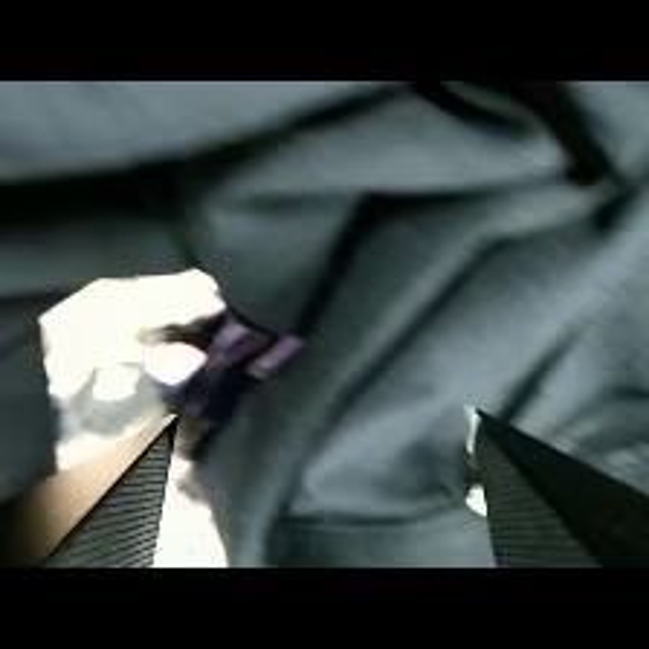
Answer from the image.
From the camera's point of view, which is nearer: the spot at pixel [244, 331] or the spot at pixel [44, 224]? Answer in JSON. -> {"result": "spot at pixel [44, 224]"}
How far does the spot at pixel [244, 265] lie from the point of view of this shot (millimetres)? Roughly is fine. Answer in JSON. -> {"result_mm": 174}
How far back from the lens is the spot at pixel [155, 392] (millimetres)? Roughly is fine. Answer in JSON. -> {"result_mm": 182}
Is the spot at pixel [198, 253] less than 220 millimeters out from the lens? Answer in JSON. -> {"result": true}
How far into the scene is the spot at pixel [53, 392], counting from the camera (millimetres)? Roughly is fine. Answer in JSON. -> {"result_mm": 171}
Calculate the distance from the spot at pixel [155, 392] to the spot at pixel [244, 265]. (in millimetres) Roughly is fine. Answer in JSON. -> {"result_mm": 41}
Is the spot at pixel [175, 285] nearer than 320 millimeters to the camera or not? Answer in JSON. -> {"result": true}
